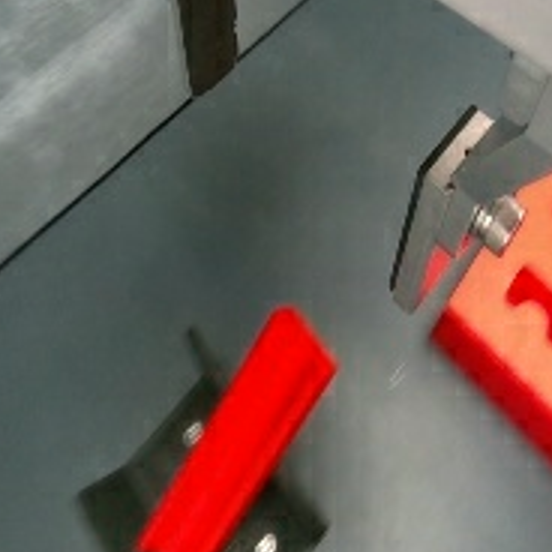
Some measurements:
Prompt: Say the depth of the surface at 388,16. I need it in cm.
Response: 47.5 cm.

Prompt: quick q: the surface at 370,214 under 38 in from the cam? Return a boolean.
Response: True

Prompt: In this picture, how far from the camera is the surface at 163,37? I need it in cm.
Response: 42.0 cm.

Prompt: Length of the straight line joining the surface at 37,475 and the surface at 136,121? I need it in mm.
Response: 231 mm.

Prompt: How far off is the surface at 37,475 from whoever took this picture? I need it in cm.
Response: 33.8 cm.

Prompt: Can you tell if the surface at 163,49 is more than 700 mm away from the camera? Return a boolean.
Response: False

